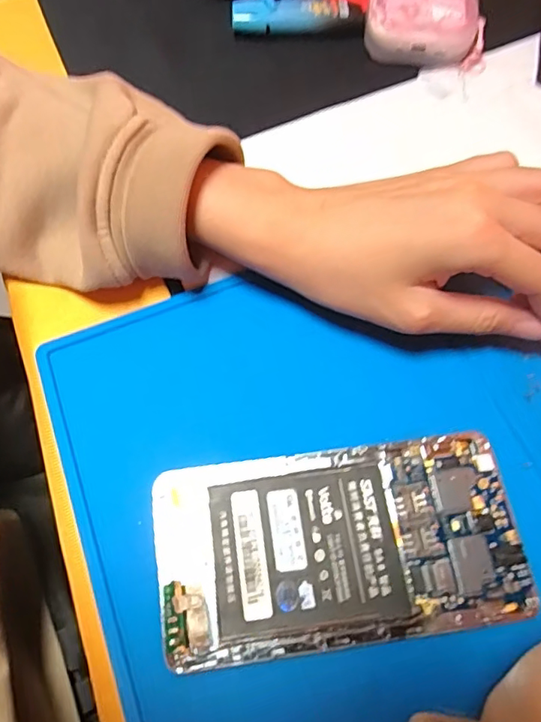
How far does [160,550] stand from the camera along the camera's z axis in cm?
21.5

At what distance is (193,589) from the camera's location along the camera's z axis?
0.210m

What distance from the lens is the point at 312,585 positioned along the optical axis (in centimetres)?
21.3

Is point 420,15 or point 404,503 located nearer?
point 404,503

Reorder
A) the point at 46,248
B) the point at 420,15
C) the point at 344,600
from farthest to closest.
the point at 420,15 → the point at 46,248 → the point at 344,600

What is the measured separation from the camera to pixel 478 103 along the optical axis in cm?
31.2

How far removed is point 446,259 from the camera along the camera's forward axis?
8.02 inches

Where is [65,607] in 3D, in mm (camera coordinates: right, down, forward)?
(-150, 177, 394)

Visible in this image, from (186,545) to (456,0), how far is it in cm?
33.6

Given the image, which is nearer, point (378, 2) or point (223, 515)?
point (223, 515)

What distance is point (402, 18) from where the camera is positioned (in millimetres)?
301

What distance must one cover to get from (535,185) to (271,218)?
11.0cm

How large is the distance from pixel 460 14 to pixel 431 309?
0.675 ft

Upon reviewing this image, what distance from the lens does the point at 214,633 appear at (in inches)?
8.07

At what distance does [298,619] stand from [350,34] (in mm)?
332

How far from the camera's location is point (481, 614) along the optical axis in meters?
0.209

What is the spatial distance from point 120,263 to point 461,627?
0.198 m

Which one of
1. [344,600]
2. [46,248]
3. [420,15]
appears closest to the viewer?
[344,600]

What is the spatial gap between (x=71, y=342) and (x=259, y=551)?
5.01 inches

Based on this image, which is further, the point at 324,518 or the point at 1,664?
the point at 1,664

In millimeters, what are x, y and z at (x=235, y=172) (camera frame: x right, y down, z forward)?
(-17, -88, 237)

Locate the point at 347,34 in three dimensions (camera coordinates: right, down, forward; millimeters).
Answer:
(50, -212, 328)

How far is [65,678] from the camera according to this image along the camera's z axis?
14.94 inches
